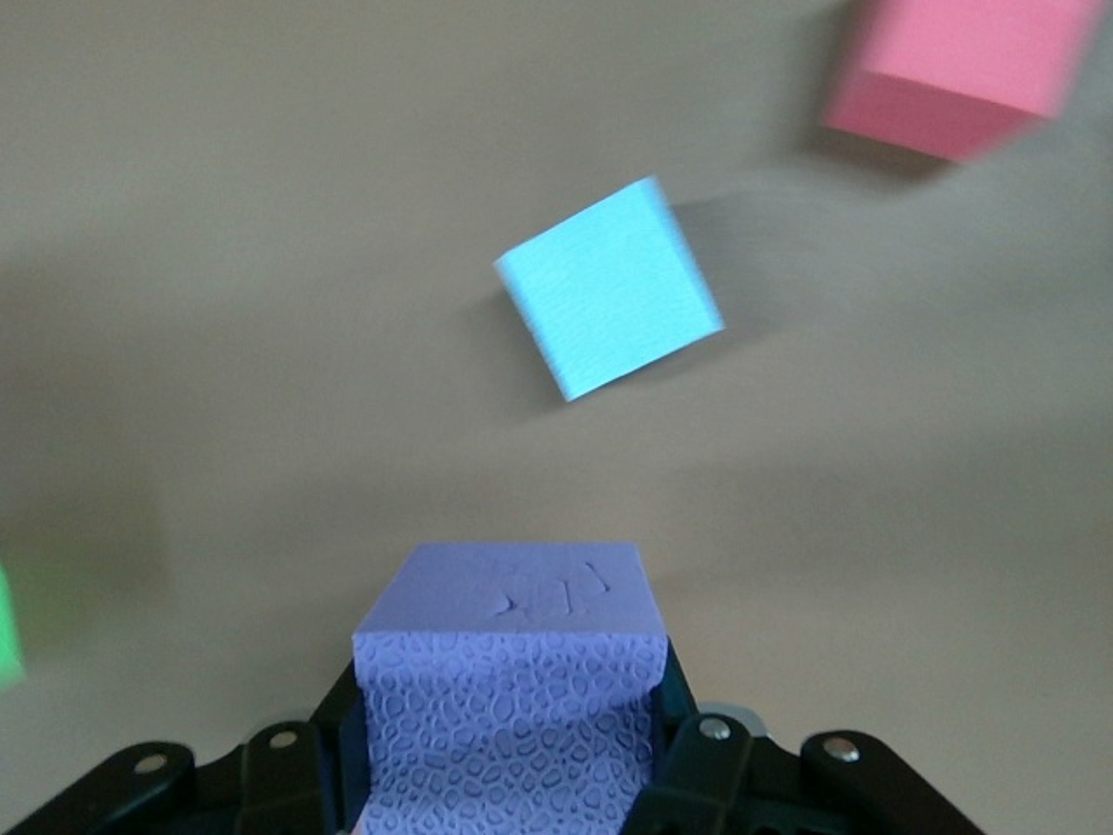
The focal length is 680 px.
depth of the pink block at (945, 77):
22.4cm
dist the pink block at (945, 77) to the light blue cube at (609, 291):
13.3cm
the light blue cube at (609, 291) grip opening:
6.3cm
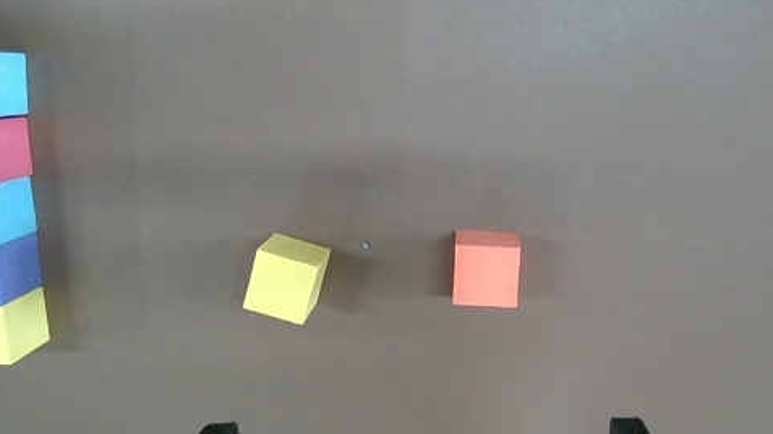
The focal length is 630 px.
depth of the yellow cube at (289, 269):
59.0cm
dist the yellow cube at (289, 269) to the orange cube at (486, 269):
18.6cm
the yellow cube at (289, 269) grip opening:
6.5cm
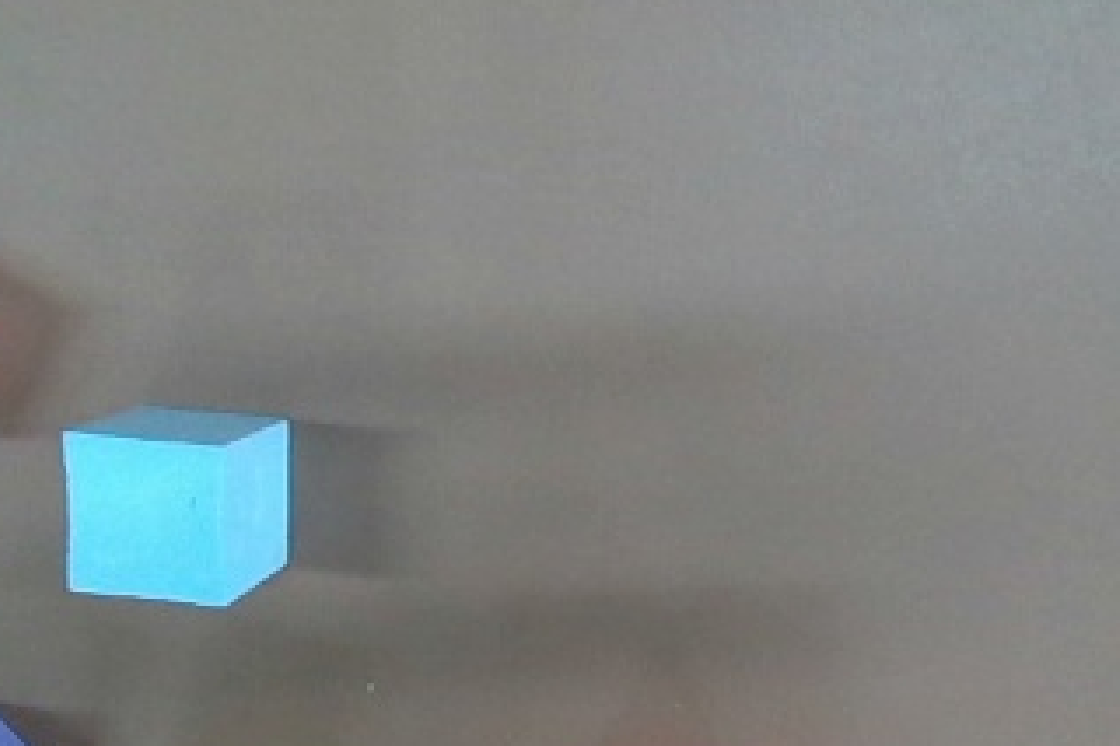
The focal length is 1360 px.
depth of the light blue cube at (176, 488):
47.9cm
